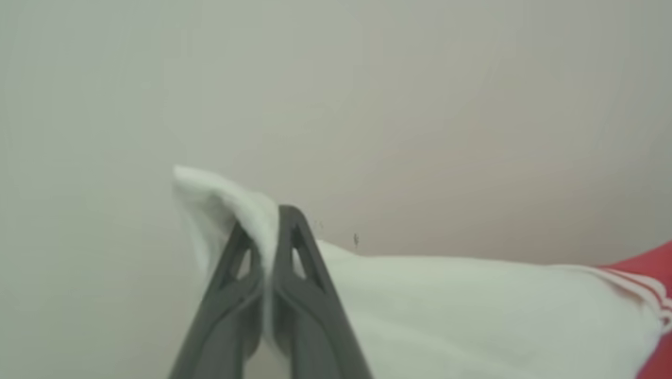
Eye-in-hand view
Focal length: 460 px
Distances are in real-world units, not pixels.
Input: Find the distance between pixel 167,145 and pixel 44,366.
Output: 14.2cm.
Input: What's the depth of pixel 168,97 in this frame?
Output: 22.4cm.
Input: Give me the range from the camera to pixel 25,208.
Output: 20.4cm.
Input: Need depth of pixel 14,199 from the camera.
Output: 20.1cm.
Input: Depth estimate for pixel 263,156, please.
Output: 25.2cm.
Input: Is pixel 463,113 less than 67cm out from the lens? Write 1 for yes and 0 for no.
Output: 1
